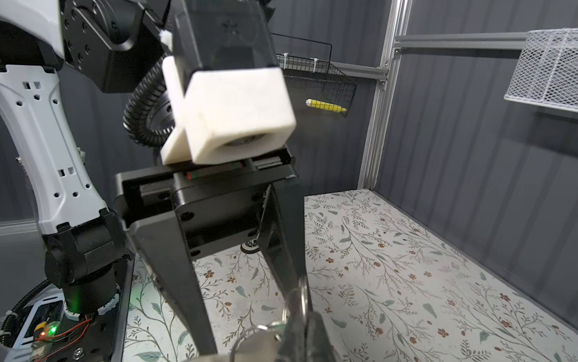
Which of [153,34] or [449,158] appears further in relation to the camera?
[449,158]

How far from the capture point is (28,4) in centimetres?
27.1

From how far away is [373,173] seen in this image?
3.200ft

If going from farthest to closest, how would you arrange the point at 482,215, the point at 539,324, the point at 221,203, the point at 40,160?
1. the point at 482,215
2. the point at 539,324
3. the point at 40,160
4. the point at 221,203

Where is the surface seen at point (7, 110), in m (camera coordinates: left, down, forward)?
(0.335, -0.080, 0.341)

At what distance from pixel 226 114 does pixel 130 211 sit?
0.093m

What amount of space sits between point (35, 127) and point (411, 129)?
83.9 centimetres

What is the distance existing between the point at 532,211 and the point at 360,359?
47.0cm

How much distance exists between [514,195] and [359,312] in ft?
1.408

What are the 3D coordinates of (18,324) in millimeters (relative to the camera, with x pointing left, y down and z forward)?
(387, 193, 417)

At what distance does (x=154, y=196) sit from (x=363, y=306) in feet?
1.460

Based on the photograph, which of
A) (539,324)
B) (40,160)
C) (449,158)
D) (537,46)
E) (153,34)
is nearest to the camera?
(153,34)

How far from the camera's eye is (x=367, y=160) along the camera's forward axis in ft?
3.167

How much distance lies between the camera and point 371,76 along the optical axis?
0.836m

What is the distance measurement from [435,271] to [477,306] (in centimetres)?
9.8

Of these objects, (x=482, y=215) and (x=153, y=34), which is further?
(x=482, y=215)

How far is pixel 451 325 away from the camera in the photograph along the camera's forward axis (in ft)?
1.491

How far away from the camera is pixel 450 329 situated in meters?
0.448

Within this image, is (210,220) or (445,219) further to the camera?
(445,219)

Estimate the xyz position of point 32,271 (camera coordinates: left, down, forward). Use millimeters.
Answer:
(452, 150, 508)

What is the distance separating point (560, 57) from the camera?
1.264 ft

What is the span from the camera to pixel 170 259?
129mm

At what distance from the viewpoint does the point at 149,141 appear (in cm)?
15.5
